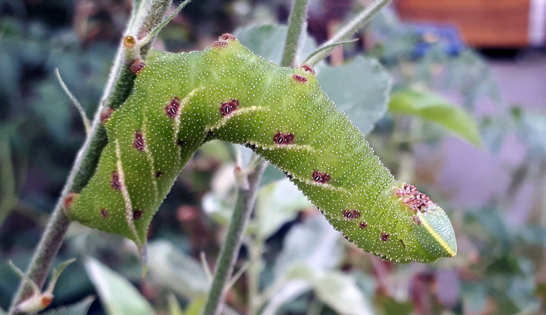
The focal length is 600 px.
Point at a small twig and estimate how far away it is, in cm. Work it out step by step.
Position in the image: (74, 103)
Opposite edges: (55, 68), (90, 132)
Apparent span = sqrt((90 - 55)^2 + (132 - 68)^2) = 73 px
Actual span: about 1.1 cm
Distance from the camera = focal length * actual span / apparent span = 600 * 1.1 / 73 = 9.0 cm
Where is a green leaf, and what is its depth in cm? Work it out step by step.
Position in the image: (435, 113)
Opposite edges: (392, 94), (478, 132)
Apparent span = sqrt((478 - 392)^2 + (132 - 94)^2) = 94 px
Actual span: about 2.2 cm
Distance from the camera = focal length * actual span / apparent span = 600 * 2.2 / 94 = 14.0 cm
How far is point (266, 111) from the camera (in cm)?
9.8
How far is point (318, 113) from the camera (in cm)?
9.8
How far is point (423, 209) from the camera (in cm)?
10.0
